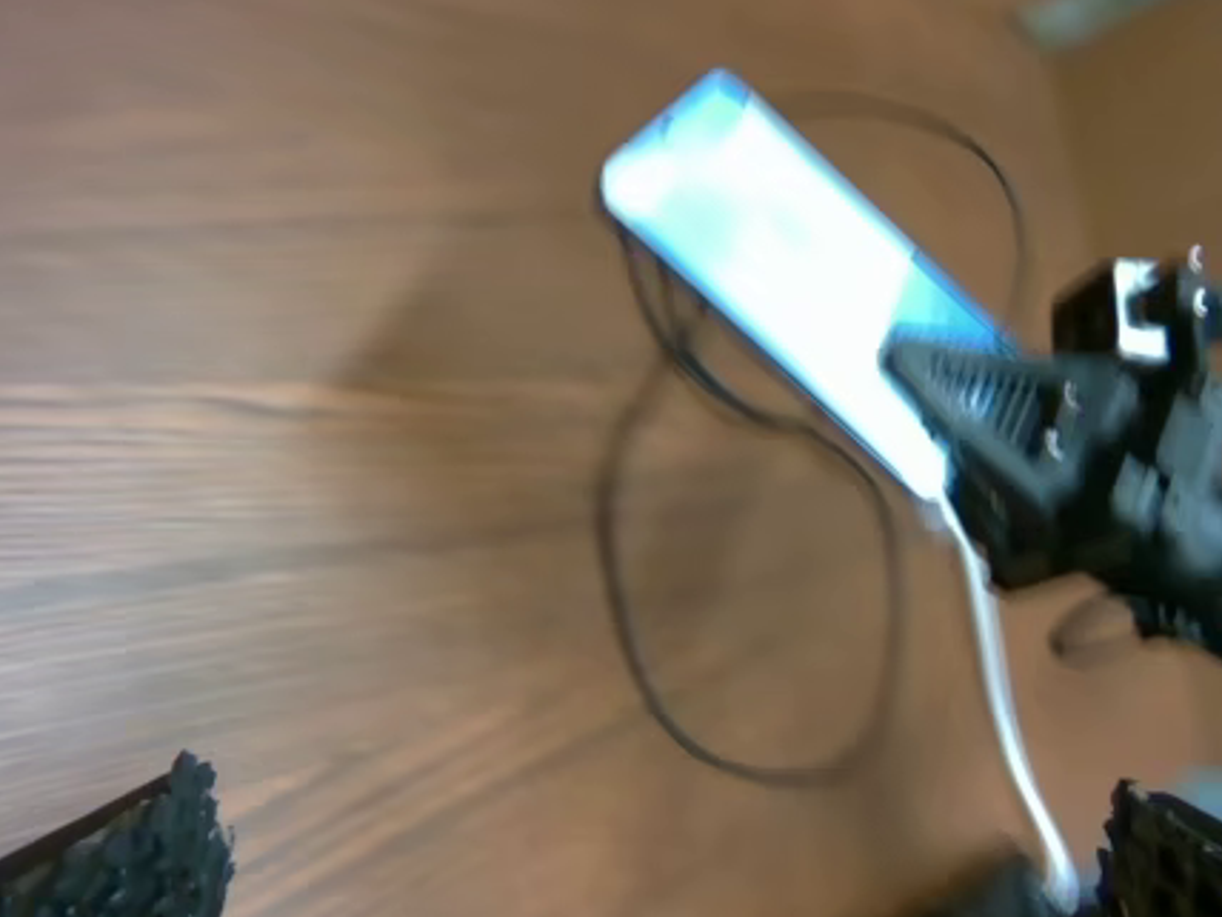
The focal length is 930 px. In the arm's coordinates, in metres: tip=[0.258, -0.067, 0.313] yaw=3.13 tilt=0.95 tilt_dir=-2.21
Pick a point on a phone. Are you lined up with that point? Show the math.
Phone: at (720, 192)
Spot straight below the gripper: (103, 759)
Error right in the picture ≈ 0.137 m
Error up in the picture ≈ 0.203 m
Picture right, in the arm's axes = (cos(yaw), sin(yaw)) = (cos(3.13), sin(3.13)) = (-1.000, 0.012)
Picture up, in the arm's axes = (-sin(yaw), cos(yaw)) = (-0.012, -1.000)
Move = error right × picture right + error up × picture up = 0.137 × (-1.000, 0.012) + 0.203 × (-0.012, -1.000) = (-0.139, -0.201) m
Goal = tip + move = (0.258, -0.067) + (-0.139, -0.201) = (0.119, -0.268) m
Length of the move = √((-0.139)² + (-0.201)²) = 0.244 m
Lined up (within 0.02 m)? 0.244 ≥ 0.02, so no
